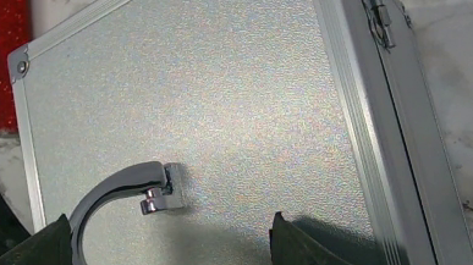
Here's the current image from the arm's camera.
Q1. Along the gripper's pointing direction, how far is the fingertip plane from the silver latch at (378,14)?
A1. 0.076 meters

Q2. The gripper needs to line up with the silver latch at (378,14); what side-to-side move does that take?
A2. right by 0.076 meters

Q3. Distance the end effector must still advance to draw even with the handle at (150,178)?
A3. 0.026 meters

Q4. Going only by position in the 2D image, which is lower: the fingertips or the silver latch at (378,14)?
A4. the fingertips

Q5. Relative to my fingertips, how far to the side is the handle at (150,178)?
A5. left by 0.008 meters

